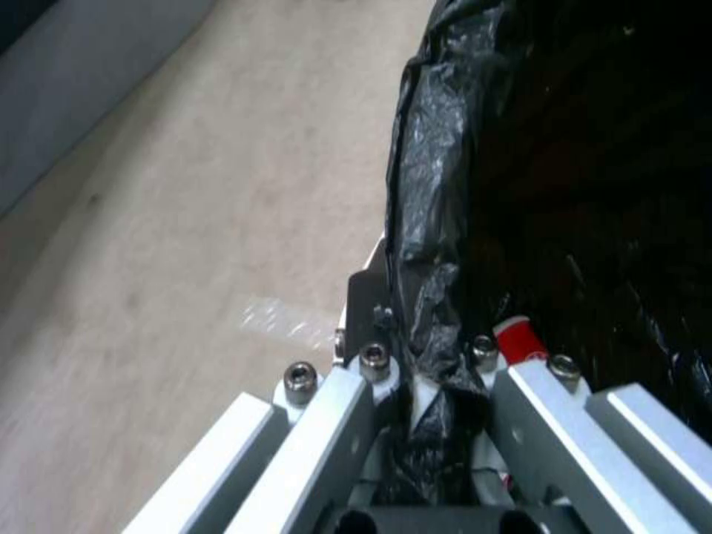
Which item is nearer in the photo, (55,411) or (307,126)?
(55,411)

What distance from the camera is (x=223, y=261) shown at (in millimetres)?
562

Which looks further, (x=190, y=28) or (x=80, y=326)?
(x=190, y=28)

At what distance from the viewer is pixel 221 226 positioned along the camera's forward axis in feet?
1.949

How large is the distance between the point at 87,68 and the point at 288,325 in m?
0.578

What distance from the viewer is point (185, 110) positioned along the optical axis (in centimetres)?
73.8

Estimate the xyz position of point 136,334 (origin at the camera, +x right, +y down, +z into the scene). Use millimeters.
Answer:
(-321, 72, 524)

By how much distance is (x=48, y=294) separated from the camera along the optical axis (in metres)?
0.574

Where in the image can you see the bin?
(564,171)

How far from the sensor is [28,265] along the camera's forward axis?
60.4 centimetres

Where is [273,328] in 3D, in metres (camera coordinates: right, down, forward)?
(-0.114, 0.061, 0.504)

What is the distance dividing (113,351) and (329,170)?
1.270ft

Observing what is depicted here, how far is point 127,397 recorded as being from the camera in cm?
48.5

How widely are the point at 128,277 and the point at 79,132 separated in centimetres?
32.4

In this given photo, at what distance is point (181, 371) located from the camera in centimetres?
49.2

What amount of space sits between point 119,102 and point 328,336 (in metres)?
0.642

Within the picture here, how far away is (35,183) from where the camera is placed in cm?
67.2
